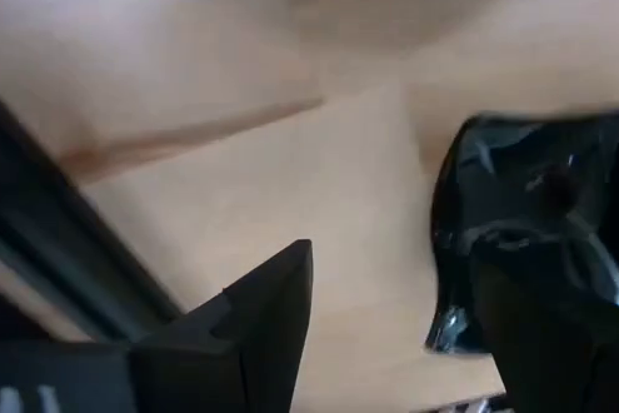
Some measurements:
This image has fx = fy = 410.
finger-to-leaf-shaped plate at (584, 200) gap:
0.06m
